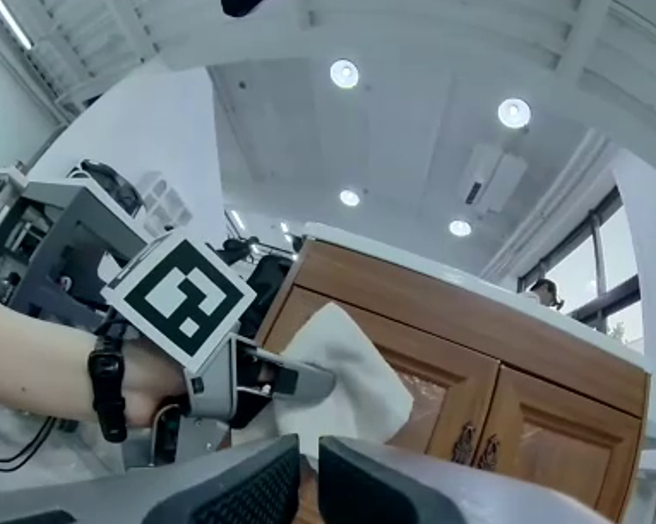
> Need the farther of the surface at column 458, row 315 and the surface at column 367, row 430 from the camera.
The surface at column 458, row 315
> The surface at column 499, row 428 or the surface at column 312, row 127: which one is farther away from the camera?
The surface at column 312, row 127
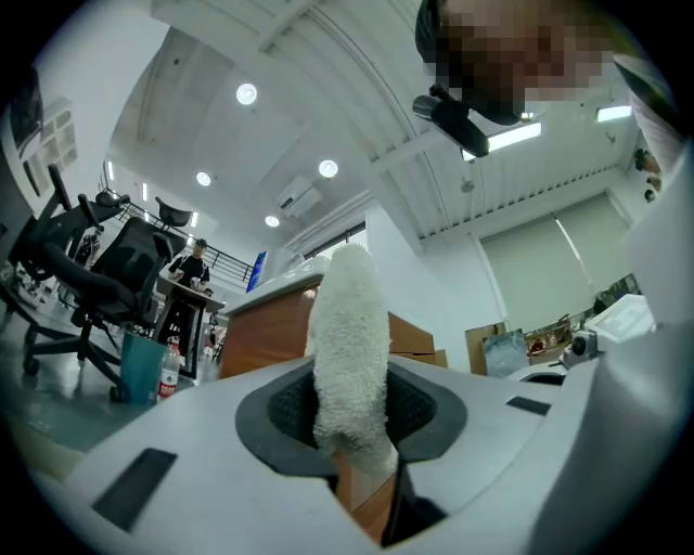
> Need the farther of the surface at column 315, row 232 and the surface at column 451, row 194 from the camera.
The surface at column 315, row 232
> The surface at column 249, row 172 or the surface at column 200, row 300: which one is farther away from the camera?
The surface at column 249, row 172
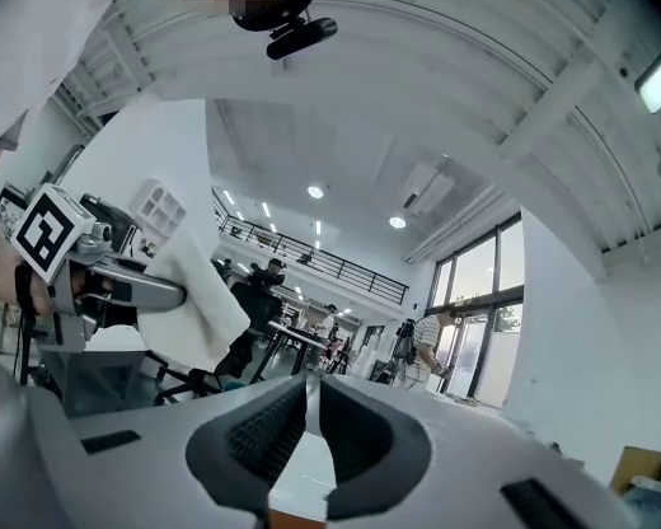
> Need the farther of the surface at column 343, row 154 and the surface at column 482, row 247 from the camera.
The surface at column 343, row 154
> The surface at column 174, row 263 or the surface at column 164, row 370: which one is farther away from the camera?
The surface at column 164, row 370
